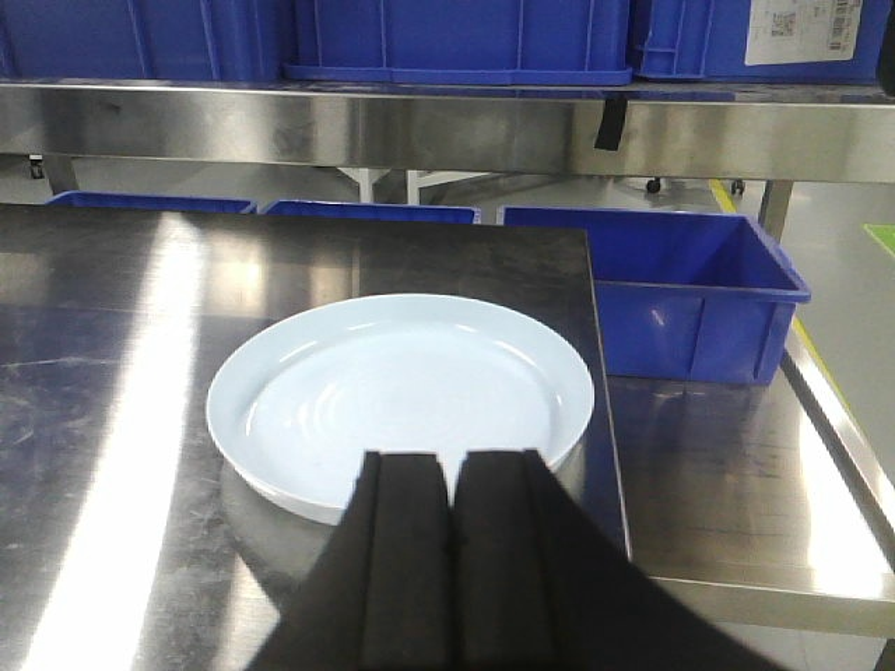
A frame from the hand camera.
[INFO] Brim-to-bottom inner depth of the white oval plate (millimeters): 18
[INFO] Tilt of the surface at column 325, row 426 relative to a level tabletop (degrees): 1
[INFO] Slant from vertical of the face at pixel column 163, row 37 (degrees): 2
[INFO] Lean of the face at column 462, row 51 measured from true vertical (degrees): 3
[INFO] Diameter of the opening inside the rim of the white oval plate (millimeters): 168
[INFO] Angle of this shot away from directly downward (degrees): 60
